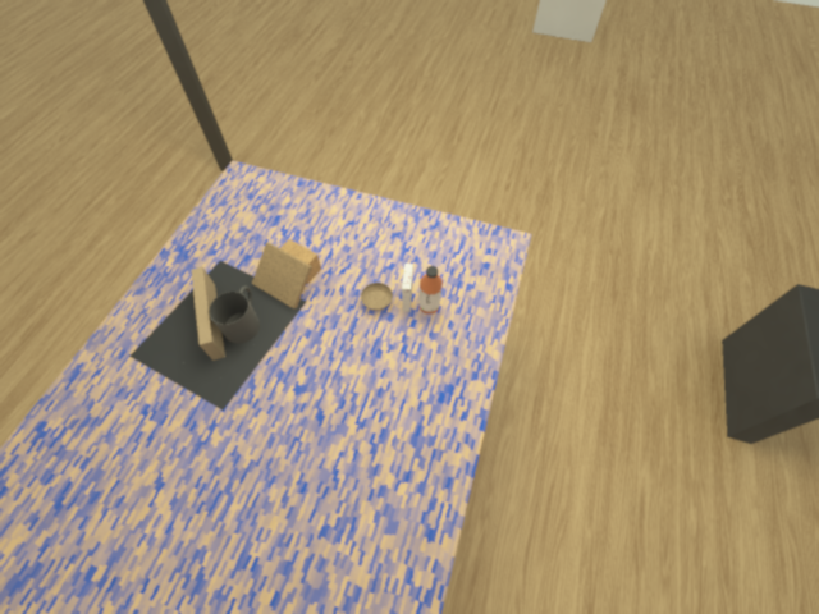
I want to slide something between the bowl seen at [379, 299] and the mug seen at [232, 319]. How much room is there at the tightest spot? 282 mm
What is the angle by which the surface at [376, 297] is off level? 1 degree
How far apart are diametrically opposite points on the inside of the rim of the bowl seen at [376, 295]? 86 mm
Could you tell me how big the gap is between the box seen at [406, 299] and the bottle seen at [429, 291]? 22 mm
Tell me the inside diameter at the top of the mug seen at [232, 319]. 95 mm
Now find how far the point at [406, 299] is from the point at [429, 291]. 80 mm
